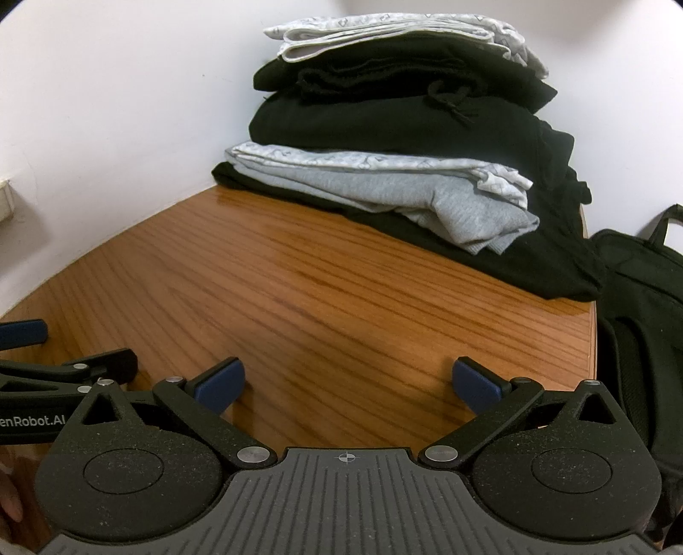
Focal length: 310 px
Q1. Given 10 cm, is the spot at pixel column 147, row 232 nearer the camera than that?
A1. Nope

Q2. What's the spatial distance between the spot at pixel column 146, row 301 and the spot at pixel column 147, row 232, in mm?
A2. Approximately 119 mm

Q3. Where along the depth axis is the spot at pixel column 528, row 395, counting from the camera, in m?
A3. Approximately 0.07 m

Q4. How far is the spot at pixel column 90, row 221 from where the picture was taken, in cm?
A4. Approximately 25 cm

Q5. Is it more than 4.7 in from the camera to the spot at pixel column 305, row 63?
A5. Yep

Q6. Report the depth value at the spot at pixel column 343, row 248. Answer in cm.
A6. Approximately 25 cm

